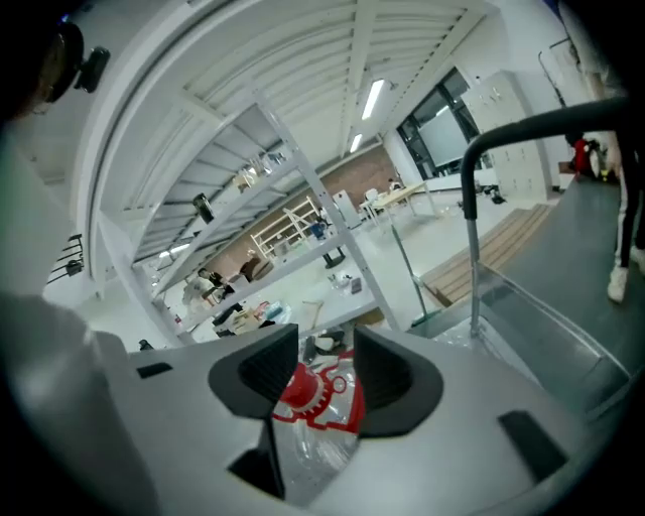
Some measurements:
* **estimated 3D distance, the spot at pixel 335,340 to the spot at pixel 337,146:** 16.8 feet
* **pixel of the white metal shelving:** 302,258
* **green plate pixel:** not in frame
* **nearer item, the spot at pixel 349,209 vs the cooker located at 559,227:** not found
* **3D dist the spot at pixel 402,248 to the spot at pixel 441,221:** 8.4 feet
